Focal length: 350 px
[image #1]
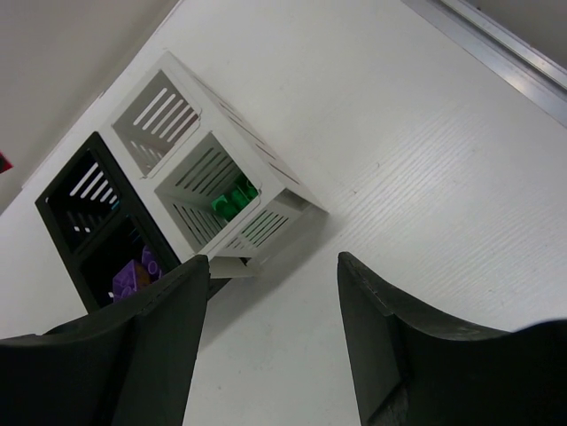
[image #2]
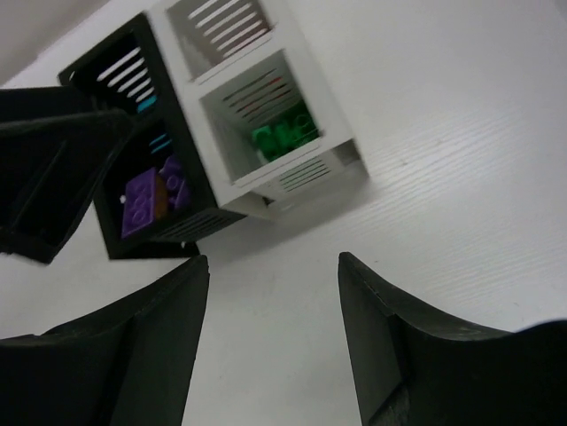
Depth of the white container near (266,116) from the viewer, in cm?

Roughly 33.6 cm

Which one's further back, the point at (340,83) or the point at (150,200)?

The point at (340,83)

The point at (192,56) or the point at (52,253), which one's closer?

The point at (52,253)

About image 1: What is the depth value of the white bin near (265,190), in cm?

Roughly 26.8 cm

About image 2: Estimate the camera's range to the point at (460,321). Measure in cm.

Roughly 7.9 cm

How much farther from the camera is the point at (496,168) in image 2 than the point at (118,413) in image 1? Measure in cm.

24.4 cm

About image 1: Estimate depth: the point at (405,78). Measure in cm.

Roughly 36.9 cm

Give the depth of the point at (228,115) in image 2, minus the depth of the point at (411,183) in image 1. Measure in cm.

-4.7 cm

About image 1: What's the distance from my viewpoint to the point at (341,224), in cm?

Roughly 37.4 cm

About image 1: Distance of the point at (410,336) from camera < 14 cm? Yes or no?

Yes

